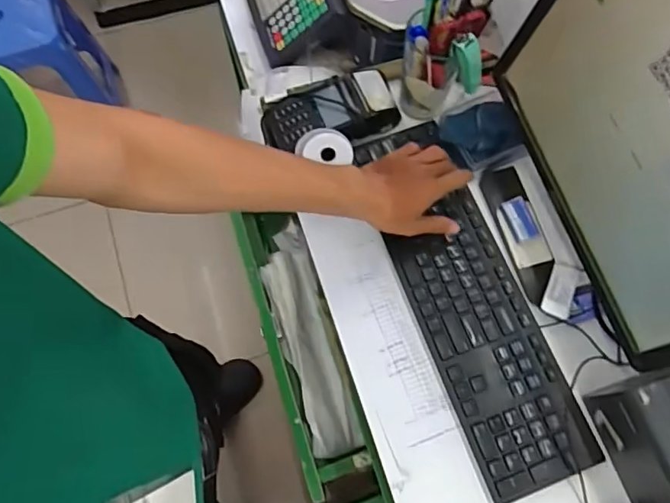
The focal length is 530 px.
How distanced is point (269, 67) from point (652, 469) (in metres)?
0.779

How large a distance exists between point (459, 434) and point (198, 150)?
1.327ft

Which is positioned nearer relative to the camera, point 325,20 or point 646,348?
point 646,348

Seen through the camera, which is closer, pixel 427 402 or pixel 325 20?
pixel 427 402

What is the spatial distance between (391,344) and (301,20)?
1.812 feet

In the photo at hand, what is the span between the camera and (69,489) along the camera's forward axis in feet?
1.090

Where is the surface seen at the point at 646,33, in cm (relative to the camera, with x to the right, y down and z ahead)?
(26.1, -18.3, 41.9)

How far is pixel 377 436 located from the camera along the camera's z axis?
1.924ft

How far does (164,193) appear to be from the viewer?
1.356 ft

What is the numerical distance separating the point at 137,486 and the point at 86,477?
5.1 cm

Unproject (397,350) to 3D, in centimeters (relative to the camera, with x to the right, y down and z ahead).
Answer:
(7.2, 11.1, 61.1)

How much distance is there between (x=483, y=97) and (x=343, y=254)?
278mm

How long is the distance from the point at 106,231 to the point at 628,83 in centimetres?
148.2

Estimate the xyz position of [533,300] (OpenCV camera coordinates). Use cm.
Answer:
(23.4, 5.6, 61.8)

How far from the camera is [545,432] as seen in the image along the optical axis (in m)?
0.563

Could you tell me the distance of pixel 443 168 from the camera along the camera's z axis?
592 mm

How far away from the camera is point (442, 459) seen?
574 mm

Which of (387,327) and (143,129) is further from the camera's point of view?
(387,327)

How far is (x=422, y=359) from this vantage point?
60.7cm

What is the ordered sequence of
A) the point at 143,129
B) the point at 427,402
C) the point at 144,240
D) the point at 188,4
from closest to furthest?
the point at 143,129
the point at 427,402
the point at 144,240
the point at 188,4

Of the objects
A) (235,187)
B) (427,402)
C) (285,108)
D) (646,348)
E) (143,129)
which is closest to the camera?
(143,129)

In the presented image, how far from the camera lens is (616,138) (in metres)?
0.475

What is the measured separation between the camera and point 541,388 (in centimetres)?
57.6
